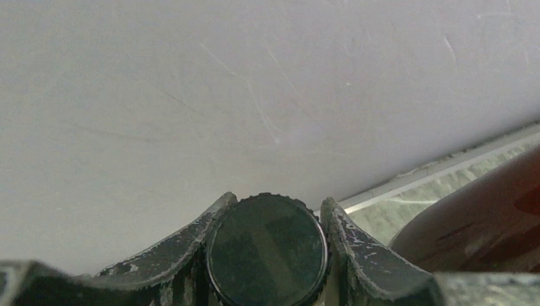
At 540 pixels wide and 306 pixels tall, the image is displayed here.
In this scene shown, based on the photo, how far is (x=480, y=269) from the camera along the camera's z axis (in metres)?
0.139

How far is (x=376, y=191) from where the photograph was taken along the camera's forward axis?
385mm

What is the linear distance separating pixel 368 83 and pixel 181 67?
0.417 feet

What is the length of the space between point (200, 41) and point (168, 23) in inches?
0.66

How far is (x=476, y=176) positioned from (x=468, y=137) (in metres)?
0.048

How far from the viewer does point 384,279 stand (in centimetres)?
6.9

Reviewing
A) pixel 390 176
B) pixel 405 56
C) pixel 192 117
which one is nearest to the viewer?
pixel 192 117

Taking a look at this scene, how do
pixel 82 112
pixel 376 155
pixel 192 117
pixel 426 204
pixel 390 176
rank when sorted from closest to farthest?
1. pixel 82 112
2. pixel 192 117
3. pixel 376 155
4. pixel 426 204
5. pixel 390 176

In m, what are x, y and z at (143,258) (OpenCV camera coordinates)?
(-0.028, 0.024, 0.086)

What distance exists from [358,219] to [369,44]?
19.9 centimetres

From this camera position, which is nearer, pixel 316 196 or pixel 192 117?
pixel 192 117

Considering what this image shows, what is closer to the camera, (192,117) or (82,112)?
(82,112)

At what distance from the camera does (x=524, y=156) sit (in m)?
0.122

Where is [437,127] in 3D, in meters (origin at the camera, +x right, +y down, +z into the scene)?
(0.162, -0.025, 0.348)

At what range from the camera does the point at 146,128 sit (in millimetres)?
203

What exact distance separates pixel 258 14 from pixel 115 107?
81 mm

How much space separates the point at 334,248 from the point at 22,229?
215 millimetres

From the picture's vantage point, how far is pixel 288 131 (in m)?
0.256

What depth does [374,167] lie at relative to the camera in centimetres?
36.1

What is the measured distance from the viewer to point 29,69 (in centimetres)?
15.4

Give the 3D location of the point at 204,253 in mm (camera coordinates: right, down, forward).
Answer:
(-16, 24, 91)

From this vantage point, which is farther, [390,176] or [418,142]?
[390,176]

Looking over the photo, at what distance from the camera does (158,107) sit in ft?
0.638
